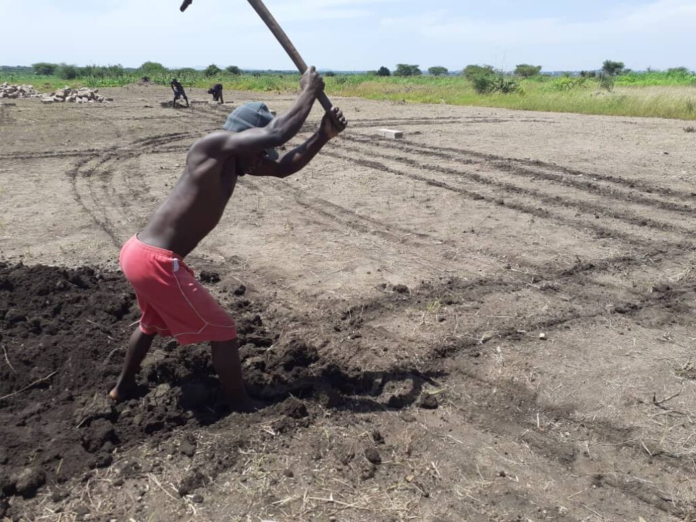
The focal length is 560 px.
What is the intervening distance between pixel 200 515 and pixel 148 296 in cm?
114

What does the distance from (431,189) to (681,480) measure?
6073 mm

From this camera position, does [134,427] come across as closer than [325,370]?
Yes

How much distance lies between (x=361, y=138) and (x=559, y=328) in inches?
380

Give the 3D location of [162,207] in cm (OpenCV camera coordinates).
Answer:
(-101, -29, 304)

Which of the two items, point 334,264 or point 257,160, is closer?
point 257,160

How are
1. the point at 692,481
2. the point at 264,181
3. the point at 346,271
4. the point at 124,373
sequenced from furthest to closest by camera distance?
the point at 264,181 > the point at 346,271 > the point at 124,373 > the point at 692,481

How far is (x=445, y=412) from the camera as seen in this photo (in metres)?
3.34

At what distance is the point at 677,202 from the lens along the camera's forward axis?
7.71m

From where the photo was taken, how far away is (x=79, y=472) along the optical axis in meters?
2.78

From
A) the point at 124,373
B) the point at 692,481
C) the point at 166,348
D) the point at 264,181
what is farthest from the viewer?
the point at 264,181

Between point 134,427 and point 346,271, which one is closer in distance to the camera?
point 134,427

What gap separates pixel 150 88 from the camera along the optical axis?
39281mm

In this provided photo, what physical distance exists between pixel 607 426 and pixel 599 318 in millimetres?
1486

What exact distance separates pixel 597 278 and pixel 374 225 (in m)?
2.61

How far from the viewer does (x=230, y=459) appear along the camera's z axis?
2.86 meters

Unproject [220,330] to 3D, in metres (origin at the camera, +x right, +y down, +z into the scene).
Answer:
(-0.69, 0.38, 3.02)

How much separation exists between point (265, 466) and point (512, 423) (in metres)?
1.44

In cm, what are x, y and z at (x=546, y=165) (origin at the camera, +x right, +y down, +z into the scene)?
(357, -172, 1004)

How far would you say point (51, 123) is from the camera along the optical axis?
55.3 feet

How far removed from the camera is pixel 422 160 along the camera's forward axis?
10625mm

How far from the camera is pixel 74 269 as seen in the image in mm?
5242

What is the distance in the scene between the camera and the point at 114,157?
1150 centimetres
